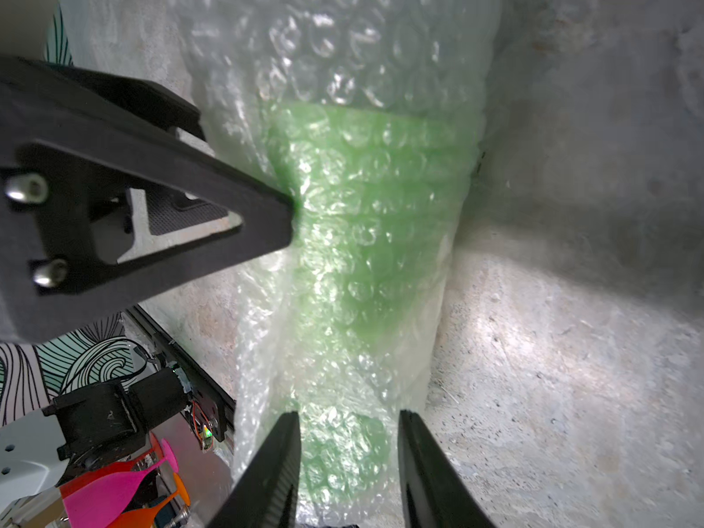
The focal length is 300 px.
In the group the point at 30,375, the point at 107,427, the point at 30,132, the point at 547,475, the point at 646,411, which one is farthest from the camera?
the point at 30,375

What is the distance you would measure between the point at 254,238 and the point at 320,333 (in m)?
0.040

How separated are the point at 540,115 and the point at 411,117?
0.060 meters

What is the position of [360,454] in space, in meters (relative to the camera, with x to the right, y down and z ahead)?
(0.003, 0.075, 0.127)

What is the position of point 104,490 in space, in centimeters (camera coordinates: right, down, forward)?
(-48.2, 41.0, 56.2)

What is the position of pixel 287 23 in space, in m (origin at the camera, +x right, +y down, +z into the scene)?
(-0.017, -0.058, 0.075)

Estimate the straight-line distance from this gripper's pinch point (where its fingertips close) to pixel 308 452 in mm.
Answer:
43

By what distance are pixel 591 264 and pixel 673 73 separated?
59 mm

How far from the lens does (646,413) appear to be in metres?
0.117

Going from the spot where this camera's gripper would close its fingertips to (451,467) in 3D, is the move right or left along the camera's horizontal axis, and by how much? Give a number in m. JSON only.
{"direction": "right", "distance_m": 0.026}

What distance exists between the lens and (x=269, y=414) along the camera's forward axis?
0.410 ft

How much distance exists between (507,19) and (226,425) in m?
0.453

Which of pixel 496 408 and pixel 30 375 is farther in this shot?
pixel 30 375

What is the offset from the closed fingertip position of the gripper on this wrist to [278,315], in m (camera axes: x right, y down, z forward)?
(-0.026, -0.031, 0.018)

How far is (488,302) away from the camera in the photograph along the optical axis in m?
0.142

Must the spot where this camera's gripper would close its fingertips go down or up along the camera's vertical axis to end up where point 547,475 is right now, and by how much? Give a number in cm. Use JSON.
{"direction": "down", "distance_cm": 4.5}

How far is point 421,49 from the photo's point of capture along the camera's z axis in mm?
82

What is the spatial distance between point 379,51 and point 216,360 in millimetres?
367

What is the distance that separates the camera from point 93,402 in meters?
0.346

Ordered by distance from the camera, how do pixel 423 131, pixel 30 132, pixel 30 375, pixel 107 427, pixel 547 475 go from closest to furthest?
pixel 30 132 < pixel 423 131 < pixel 547 475 < pixel 107 427 < pixel 30 375

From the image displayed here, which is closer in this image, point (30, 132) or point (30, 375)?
point (30, 132)

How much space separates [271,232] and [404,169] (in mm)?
46

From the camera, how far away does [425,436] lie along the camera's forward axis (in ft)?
0.272

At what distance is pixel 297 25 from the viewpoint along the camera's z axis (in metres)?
0.075

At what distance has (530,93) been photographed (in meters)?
0.114

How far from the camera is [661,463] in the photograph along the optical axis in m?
0.118
